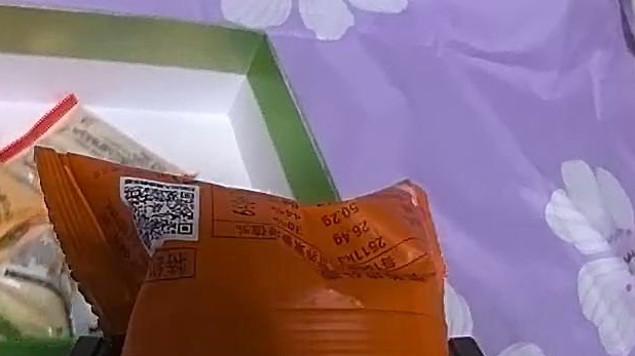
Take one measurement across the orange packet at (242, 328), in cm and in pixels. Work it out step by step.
Actual size ≈ 5.2 cm
Edge pixels: (123, 339), (442, 310)
Apparent size = √((442 - 123)² + (339 - 310)²) = 320 px
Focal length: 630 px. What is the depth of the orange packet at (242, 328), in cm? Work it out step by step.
Depth = focal length × actual size / apparent size = 630 × 5.2 / 320 = 10.2 cm
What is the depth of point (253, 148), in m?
0.38
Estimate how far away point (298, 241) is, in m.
0.10
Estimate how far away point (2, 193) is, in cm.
25.2
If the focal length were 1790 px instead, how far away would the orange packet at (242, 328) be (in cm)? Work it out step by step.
Depth = focal length × actual size / apparent size = 1790 × 5.2 / 320 = 29.1 cm
